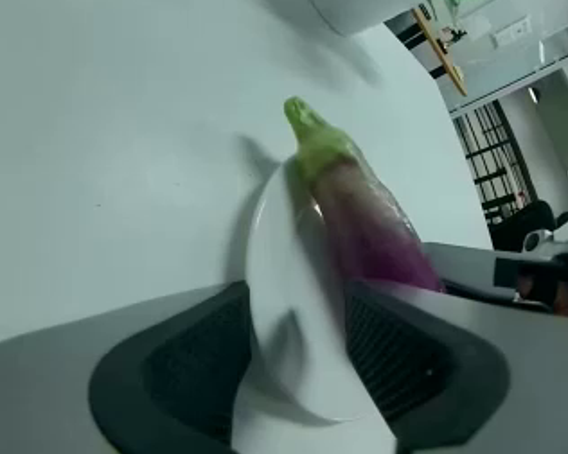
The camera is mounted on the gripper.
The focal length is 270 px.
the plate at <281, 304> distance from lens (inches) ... 5
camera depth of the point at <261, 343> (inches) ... 5
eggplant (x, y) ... <365, 223>
